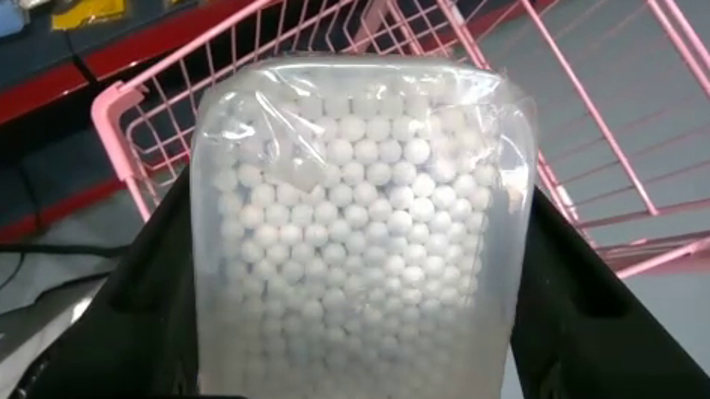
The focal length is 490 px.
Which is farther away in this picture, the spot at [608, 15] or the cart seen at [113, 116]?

the spot at [608, 15]

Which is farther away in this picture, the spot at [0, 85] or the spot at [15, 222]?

the spot at [15, 222]

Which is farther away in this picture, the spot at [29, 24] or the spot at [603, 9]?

the spot at [603, 9]

